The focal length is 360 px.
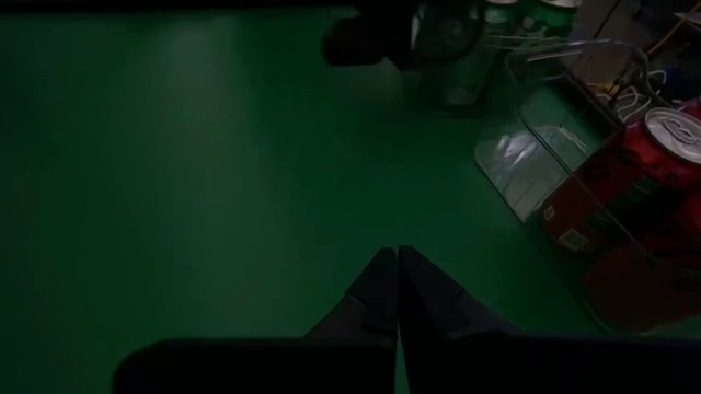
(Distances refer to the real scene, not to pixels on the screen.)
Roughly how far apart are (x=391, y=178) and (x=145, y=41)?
0.351 meters

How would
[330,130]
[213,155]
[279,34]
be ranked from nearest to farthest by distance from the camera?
[213,155] < [330,130] < [279,34]

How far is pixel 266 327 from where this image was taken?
0.848 ft

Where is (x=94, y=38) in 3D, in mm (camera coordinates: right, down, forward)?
(-311, -192, 424)

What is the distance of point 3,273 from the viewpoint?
10.12 inches

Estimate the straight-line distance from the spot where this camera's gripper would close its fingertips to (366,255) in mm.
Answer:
195

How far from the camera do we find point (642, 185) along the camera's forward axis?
24.4cm

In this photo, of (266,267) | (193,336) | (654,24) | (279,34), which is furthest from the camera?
(654,24)

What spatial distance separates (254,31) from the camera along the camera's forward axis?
18.65 inches

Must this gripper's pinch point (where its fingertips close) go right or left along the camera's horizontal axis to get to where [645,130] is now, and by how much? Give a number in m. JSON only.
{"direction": "right", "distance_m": 0.192}

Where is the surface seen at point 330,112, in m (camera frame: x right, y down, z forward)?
(-0.025, -0.097, 0.400)

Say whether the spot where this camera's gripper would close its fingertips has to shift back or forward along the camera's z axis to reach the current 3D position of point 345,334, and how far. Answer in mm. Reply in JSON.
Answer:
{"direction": "back", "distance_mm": 52}

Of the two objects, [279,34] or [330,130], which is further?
[279,34]

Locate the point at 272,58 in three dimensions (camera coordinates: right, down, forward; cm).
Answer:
(-10.1, -17.5, 44.3)

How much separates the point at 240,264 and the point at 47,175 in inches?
7.59

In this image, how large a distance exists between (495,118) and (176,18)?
433 millimetres

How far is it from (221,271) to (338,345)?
0.878 ft

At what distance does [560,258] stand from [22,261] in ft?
1.443

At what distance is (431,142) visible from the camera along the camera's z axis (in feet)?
1.280

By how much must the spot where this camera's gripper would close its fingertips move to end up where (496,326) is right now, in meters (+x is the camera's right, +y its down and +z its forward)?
(0.014, 0.003, -0.050)

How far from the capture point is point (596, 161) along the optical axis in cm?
27.5

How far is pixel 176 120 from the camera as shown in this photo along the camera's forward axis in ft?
1.193

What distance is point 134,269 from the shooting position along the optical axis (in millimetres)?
271

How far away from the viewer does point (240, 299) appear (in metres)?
0.268

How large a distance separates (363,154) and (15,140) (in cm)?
32.4

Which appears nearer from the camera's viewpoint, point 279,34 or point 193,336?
point 193,336

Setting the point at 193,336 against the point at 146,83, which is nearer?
the point at 193,336
